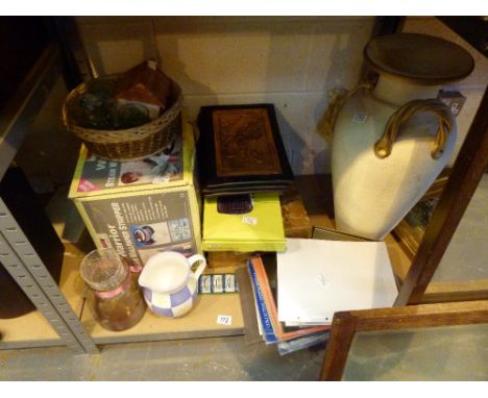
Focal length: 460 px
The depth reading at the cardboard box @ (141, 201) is 1.03 m.
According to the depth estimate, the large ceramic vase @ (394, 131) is 0.97 m from the camera.
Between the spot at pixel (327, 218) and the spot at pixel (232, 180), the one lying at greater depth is the spot at pixel (327, 218).
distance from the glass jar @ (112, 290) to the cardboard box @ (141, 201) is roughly 0.22 m
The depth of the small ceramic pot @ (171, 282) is 1.12 m.
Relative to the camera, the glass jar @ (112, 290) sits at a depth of 1.06 m.
